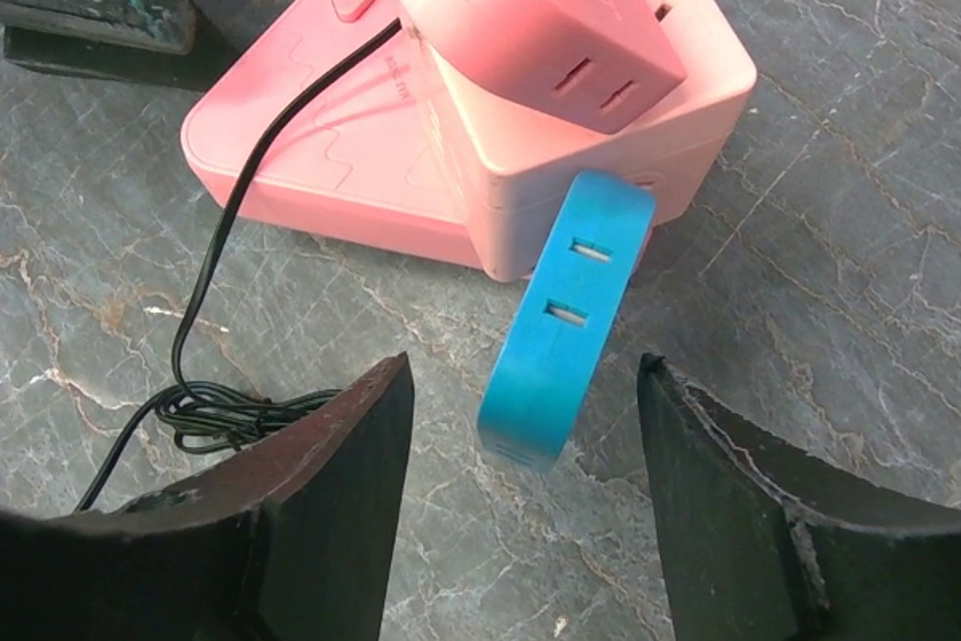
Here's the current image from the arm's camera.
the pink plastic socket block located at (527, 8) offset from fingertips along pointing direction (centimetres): 1.2
